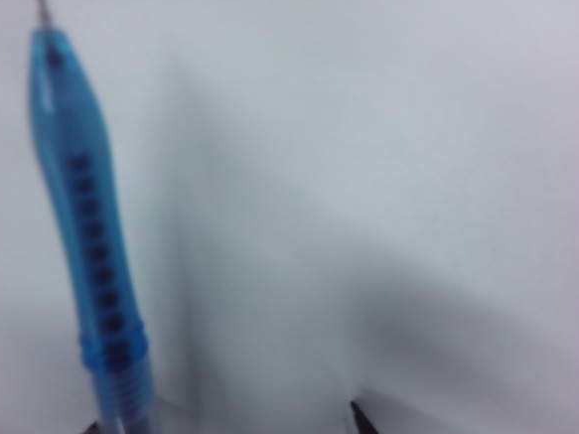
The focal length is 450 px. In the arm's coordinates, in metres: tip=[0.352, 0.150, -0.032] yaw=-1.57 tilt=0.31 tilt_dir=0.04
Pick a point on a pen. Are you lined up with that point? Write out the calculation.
Pen: at (67, 120)
Where the gripper would land: (241, 386)
Error right in the image ≈ -0.032 m
Error up in the image ≈ 0.058 m
Image right, in the arm's axes = (cos(yaw), sin(yaw)) = (cos(-1.57), sin(-1.57)) = (0.001, -1.000)
Image up, in the arm's axes = (-sin(yaw), cos(yaw)) = (1.000, 0.001)
Move = error right × image right + error up × image up = -0.032 × (0.001, -1.000) + 0.058 × (1.000, 0.001) = (0.058, 0.032) m
Target = tip + move = (0.352, 0.150) + (0.058, 0.032) = (0.410, 0.182) m
Length of the move = √(0.058² + 0.032²) = 0.066 m
Lined up (within 0.02 m)? 0.066 ≥ 0.02, so no
